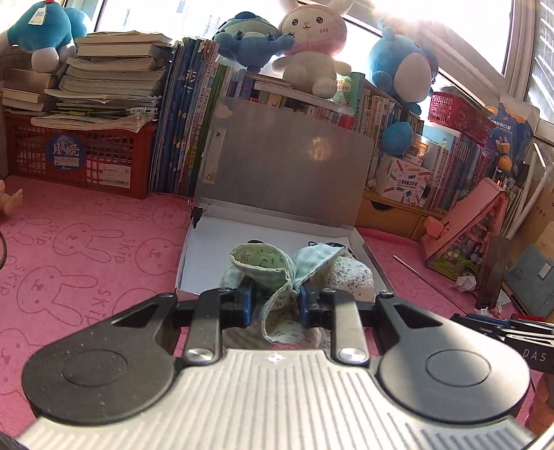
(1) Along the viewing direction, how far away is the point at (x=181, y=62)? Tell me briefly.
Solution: The depth is 34.9cm.
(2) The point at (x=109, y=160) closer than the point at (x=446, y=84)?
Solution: Yes
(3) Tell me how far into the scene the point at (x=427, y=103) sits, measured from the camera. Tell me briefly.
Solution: Maybe 61.5cm.
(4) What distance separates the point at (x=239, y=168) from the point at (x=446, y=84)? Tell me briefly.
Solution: Around 61.6cm.
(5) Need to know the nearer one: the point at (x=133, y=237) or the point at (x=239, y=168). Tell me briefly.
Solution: Looks like the point at (x=133, y=237).
